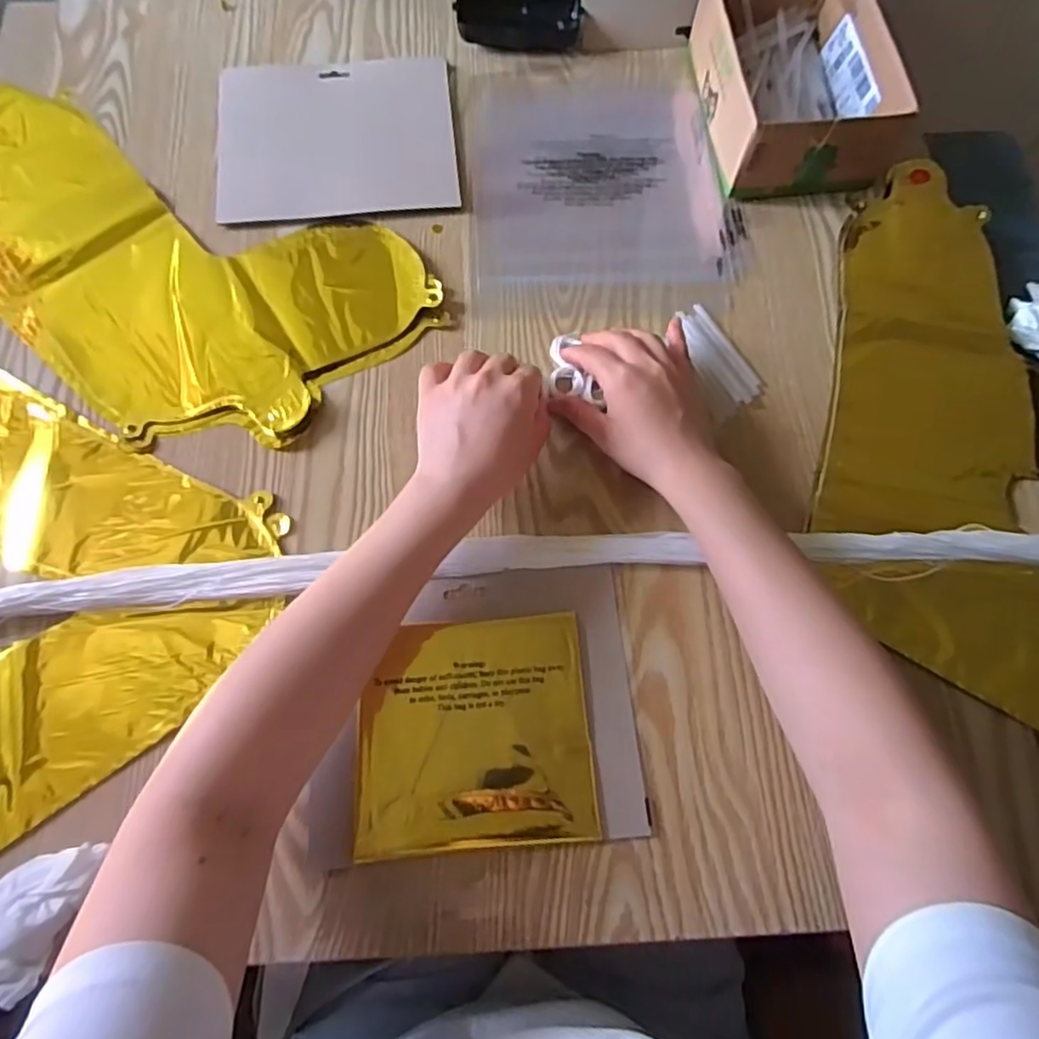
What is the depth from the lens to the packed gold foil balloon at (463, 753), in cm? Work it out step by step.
Edge pixels: (477, 622), (477, 849)
Real span across the line of sight ≈ 13.6 cm
Span in the image = 849 - 622 = 227 px
Focal length ≈ 670 px
Distance = focal length * real span / span in the image = 670 * 13.6 / 227 = 40.1 cm
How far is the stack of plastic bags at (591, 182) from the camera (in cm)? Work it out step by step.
Edge pixels: (472, 206), (736, 208)
Real span across the line of sight ≈ 22.0 cm
Span in the image = sqrt((736 - 472)^2 + (208 - 206)^2) = 264 px
Distance = focal length * real span / span in the image = 670 * 22.0 / 264 = 55.8 cm
